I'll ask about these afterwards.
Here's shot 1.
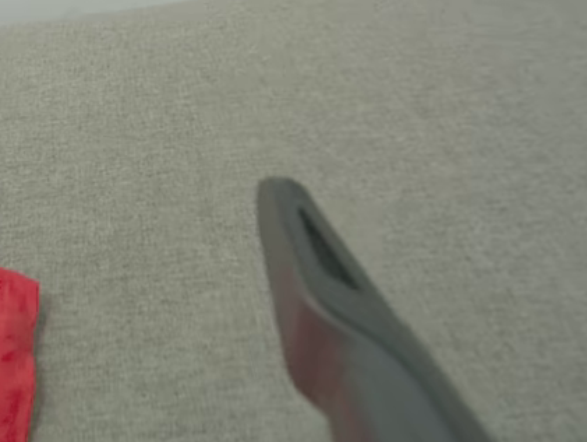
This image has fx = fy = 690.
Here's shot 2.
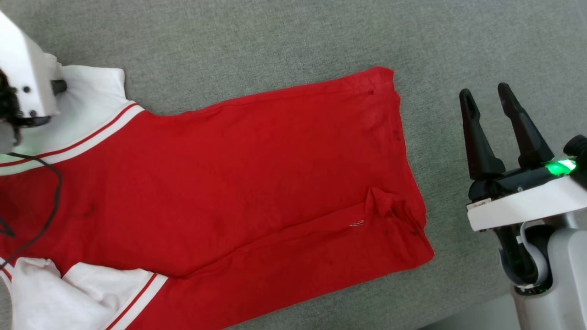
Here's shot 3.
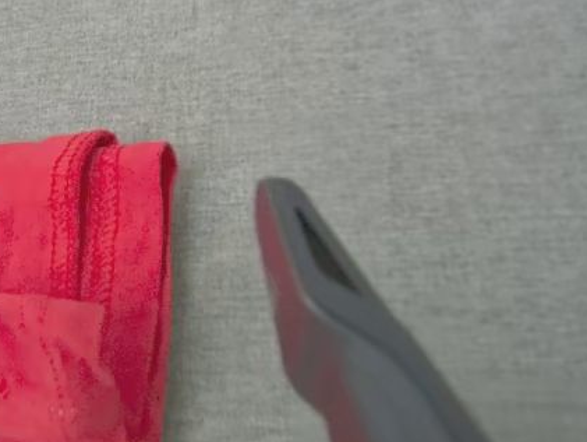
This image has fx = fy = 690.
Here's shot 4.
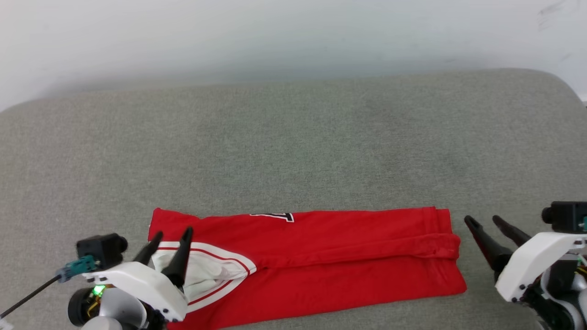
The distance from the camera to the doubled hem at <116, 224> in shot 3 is 17.5cm.
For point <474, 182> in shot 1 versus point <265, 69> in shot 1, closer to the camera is point <474, 182> in shot 1.
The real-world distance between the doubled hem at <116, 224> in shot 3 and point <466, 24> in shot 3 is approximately 11.2cm.
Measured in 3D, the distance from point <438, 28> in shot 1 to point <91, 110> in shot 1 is 17.2cm.
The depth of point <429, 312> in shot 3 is 17.6cm.
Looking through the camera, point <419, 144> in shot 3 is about 19.0cm away.
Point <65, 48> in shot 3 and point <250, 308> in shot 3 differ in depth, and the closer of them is point <250, 308> in shot 3.
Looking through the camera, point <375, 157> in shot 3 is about 18.9cm away.
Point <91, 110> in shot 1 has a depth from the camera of 28.3cm.
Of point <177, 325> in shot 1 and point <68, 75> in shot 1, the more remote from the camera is point <68, 75> in shot 1.
